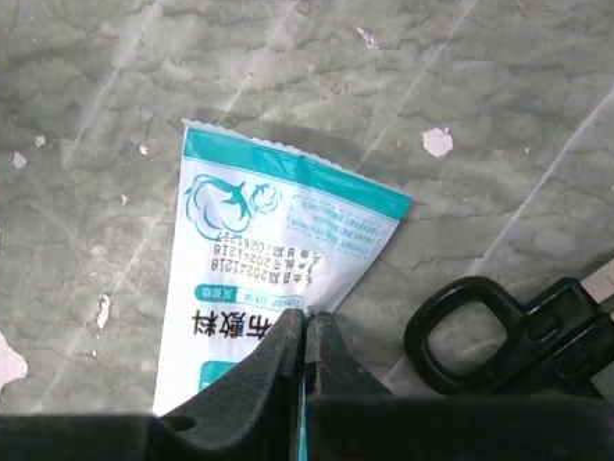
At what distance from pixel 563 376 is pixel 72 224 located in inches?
5.54

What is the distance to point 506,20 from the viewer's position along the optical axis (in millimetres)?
126

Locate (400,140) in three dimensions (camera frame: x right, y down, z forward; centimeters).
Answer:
(2.3, -2.2, 13.6)

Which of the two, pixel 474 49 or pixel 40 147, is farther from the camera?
pixel 40 147

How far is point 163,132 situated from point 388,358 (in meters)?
0.086

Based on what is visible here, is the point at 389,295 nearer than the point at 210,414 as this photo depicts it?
No

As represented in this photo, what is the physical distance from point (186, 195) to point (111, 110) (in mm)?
29

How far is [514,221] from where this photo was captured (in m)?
0.137

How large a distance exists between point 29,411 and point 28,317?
3.3 centimetres

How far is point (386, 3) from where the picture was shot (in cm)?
12.9

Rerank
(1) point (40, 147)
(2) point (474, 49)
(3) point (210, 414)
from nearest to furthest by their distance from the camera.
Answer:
(3) point (210, 414)
(2) point (474, 49)
(1) point (40, 147)

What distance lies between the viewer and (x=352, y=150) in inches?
5.46

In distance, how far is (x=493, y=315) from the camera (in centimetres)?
14.4

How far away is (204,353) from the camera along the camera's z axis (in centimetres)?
15.5

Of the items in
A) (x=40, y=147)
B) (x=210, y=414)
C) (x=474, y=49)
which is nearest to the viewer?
(x=210, y=414)

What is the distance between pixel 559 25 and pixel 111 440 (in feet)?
0.428

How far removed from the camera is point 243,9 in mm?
134

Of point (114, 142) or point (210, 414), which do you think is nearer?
point (210, 414)

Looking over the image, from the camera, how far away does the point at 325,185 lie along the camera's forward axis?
13.8 cm

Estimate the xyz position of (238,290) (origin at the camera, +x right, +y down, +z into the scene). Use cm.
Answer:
(-1.9, 1.6, 14.9)

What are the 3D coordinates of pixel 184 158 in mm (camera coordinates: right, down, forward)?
(-31, -18, 143)

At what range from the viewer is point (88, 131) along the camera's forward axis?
0.147 m
